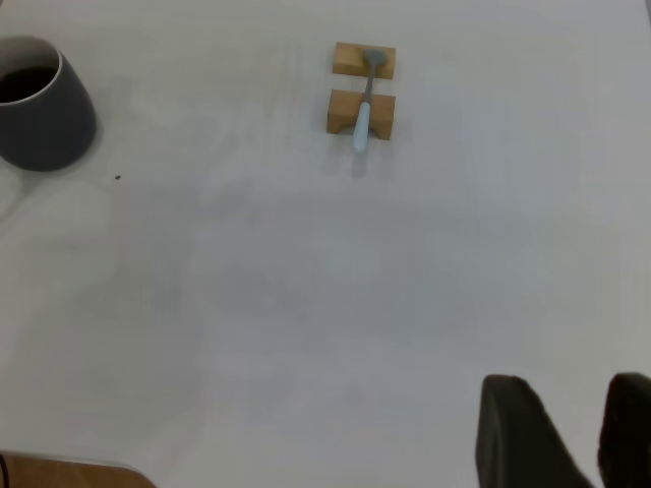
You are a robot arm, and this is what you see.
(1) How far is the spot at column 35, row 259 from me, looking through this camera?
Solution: Approx. 51.2 centimetres.
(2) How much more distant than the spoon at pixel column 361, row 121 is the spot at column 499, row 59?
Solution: Approx. 8.9 centimetres.
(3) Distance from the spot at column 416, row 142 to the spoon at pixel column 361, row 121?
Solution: Approx. 6.5 centimetres.
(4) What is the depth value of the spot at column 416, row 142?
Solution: Approx. 58.3 centimetres.
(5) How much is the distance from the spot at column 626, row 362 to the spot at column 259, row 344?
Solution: Approx. 28.6 centimetres.
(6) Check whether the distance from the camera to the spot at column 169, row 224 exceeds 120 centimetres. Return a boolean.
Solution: False
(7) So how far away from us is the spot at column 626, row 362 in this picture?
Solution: Approx. 48.8 centimetres.
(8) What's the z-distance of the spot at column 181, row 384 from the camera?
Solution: Approx. 46.7 centimetres.
